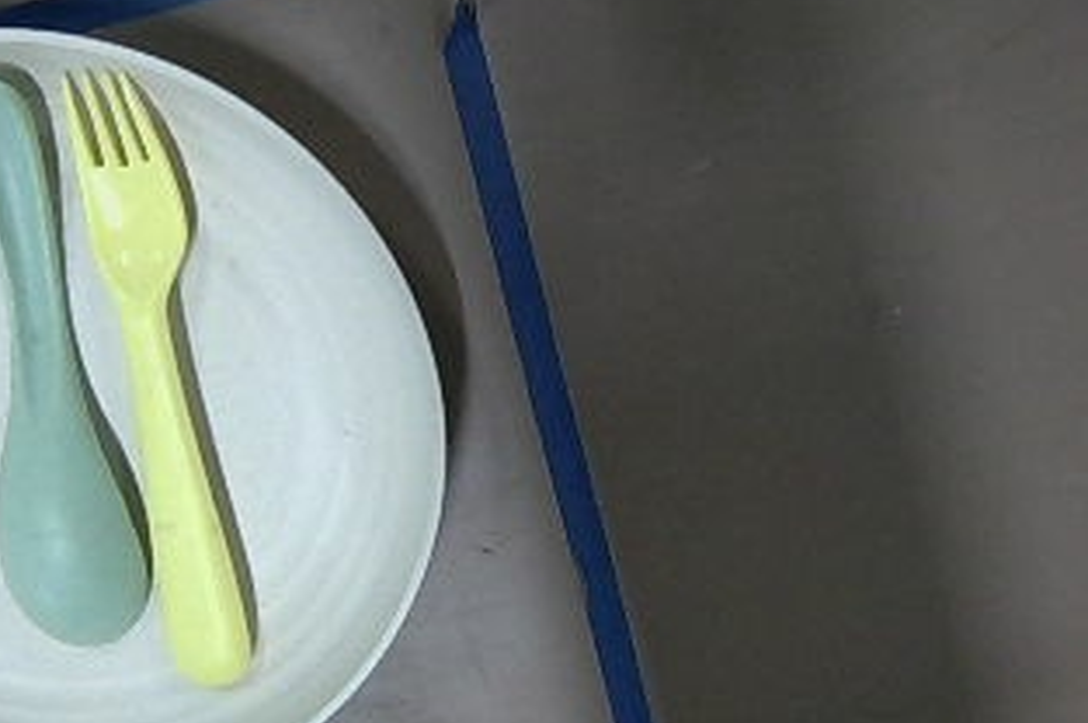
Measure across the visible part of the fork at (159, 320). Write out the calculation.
Actual span ≈ 16.2 cm
Edge pixels: (111, 73), (231, 687)
Span in pixels = sqrt((231 - 111)^2 + (687 - 73)^2) = 626 px
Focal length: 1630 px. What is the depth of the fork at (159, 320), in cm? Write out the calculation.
Distance from the camera = focal length * actual span / span in pixels = 1630 * 16.2 / 626 = 42.2 cm
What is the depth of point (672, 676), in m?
0.444
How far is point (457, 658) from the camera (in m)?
0.442
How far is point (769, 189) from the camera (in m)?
0.414
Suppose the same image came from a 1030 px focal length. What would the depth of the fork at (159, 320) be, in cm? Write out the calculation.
Distance from the camera = focal length * actual span / span in pixels = 1030 * 16.2 / 626 = 26.7 cm
